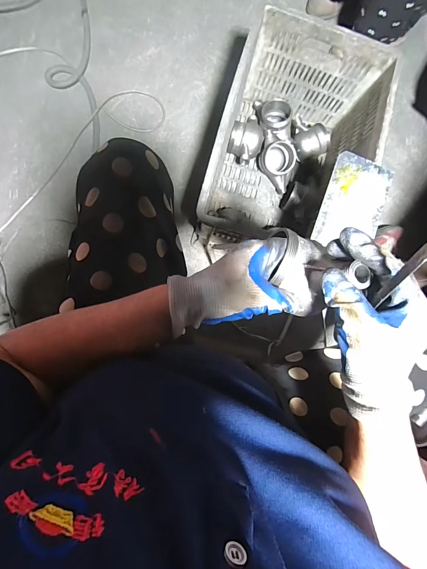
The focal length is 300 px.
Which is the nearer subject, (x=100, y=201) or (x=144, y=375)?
(x=144, y=375)

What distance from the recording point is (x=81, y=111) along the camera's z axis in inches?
31.01

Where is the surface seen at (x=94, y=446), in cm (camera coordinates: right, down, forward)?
(-7.1, 9.7, 18.0)

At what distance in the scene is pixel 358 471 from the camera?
282 millimetres

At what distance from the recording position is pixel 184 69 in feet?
2.764

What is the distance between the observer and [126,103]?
81.4 cm

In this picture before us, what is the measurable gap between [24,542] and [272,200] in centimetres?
83.2

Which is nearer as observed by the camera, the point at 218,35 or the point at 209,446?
the point at 209,446

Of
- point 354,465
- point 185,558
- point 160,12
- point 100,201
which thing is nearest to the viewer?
point 185,558

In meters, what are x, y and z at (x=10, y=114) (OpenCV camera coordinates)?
(-0.514, -0.431, 0.765)

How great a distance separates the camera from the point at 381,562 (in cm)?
19.3

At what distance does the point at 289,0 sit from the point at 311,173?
533 millimetres

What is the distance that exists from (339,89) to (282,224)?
0.346 metres

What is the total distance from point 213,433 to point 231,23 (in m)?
1.068

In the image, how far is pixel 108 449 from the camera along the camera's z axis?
0.179 m

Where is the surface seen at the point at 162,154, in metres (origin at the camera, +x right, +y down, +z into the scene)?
(-0.136, -0.349, 0.812)

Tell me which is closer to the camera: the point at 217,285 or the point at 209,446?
the point at 209,446

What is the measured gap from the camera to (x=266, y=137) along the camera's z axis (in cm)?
78.1

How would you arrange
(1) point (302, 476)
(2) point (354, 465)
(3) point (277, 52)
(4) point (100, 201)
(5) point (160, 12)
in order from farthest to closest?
(5) point (160, 12) > (3) point (277, 52) > (4) point (100, 201) > (2) point (354, 465) > (1) point (302, 476)

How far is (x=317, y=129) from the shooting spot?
78.1 cm

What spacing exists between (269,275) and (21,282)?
695 millimetres

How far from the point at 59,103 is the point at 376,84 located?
0.768 meters

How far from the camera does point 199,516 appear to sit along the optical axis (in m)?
0.159
